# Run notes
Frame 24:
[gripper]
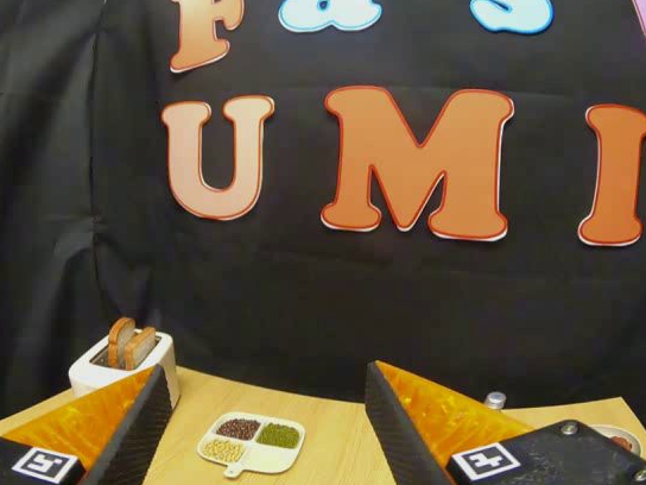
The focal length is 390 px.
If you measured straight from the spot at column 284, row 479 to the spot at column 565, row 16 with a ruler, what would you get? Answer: 1074 mm
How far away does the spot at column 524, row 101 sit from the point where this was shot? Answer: 619 mm
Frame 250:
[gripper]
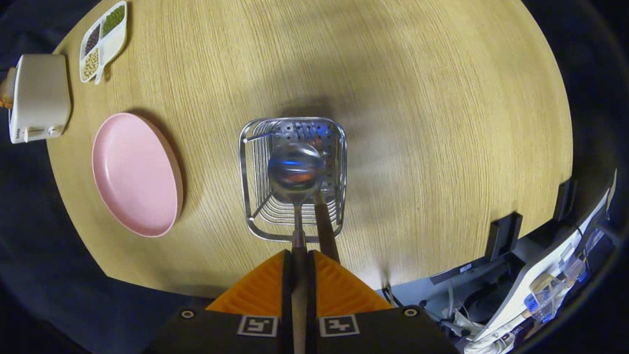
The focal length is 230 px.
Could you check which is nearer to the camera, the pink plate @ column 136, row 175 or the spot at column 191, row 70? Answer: the spot at column 191, row 70
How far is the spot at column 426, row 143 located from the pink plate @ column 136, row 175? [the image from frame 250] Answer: 406 mm
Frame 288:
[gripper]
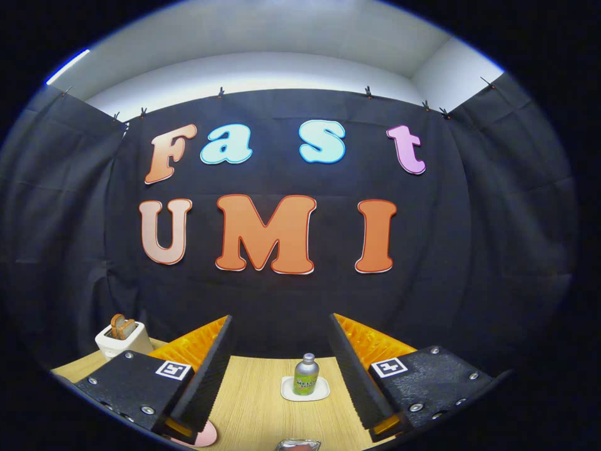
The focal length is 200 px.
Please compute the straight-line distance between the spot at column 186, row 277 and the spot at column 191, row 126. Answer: 804 mm
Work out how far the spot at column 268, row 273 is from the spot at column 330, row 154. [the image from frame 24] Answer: 321 mm
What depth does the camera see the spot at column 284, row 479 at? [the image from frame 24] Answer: 474 mm
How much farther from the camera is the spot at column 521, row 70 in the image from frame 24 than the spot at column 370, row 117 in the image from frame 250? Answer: 365 mm
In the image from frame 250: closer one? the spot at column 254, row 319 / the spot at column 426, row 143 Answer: the spot at column 254, row 319
